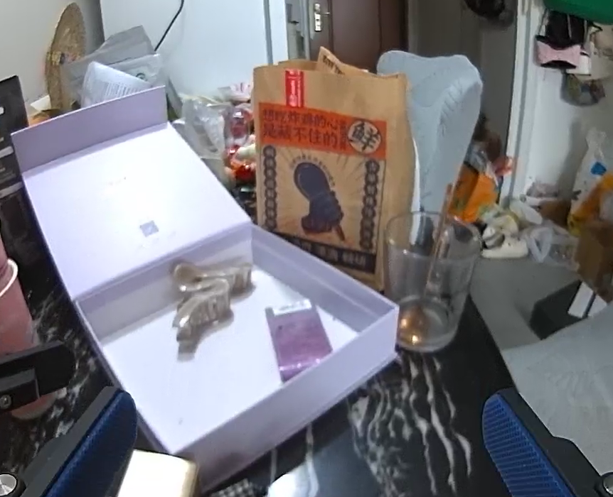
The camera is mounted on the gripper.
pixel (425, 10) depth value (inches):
124.9
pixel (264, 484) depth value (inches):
11.3
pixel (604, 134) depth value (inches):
68.5
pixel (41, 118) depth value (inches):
27.5
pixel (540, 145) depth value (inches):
75.4
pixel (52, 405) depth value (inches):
13.6
